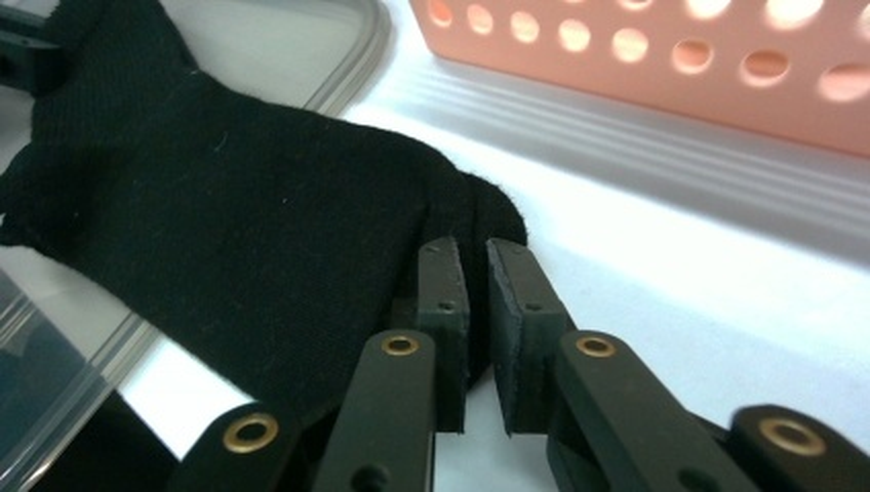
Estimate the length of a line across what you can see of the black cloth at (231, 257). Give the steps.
Real span ≈ 8.2 cm
Edges: (185, 345), (309, 113)
Apparent span = √((309 - 185)² + (345 - 113)²) = 263 px
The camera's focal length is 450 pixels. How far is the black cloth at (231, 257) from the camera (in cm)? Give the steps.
Depth = focal length · real span / apparent span = 450 · 8.2 / 263 = 14.0 cm
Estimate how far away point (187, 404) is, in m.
0.123
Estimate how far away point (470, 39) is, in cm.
14.3
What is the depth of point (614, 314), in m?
0.105
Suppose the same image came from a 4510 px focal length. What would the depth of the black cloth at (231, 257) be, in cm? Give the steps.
Depth = focal length · real span / apparent span = 4510 · 8.2 / 263 = 140.6 cm
